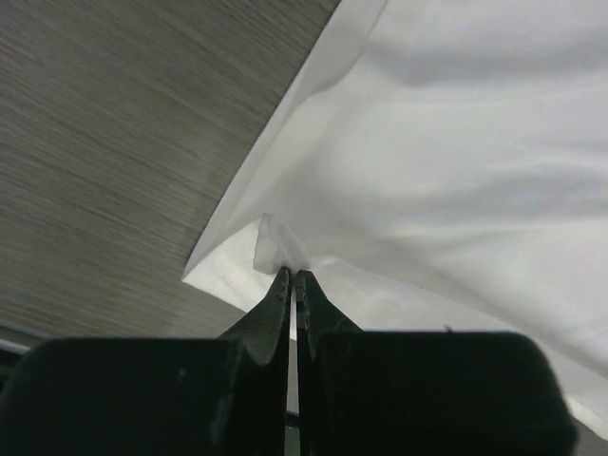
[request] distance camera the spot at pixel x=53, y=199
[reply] 8.2 inches or so.
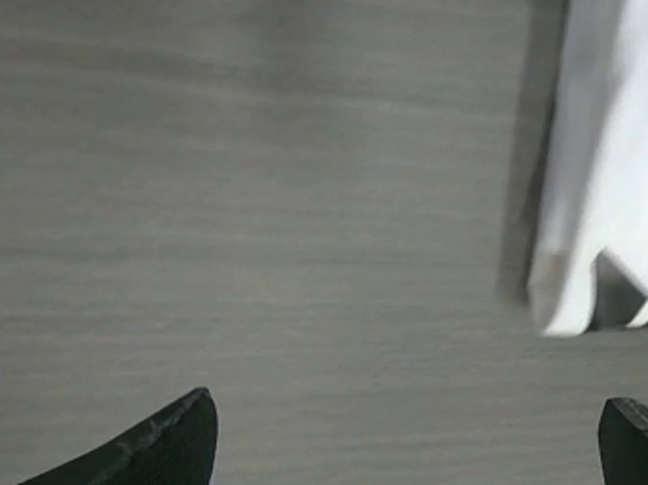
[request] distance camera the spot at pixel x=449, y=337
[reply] 12.6 inches or so.
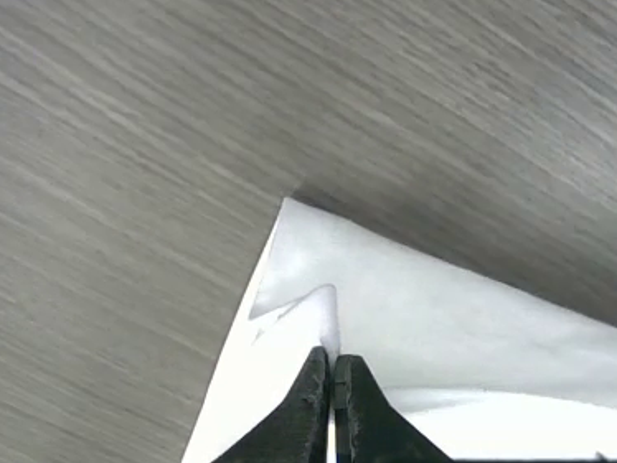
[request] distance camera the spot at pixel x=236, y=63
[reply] 7.6 inches or so.
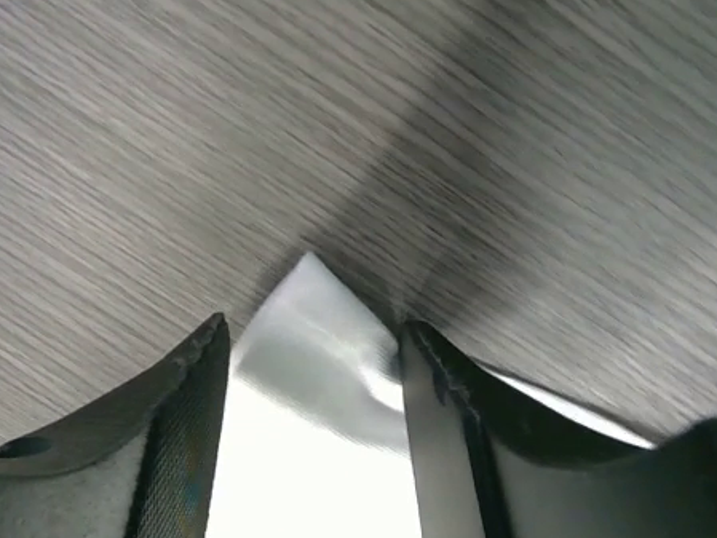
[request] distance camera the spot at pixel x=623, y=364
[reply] 5.8 inches or so.
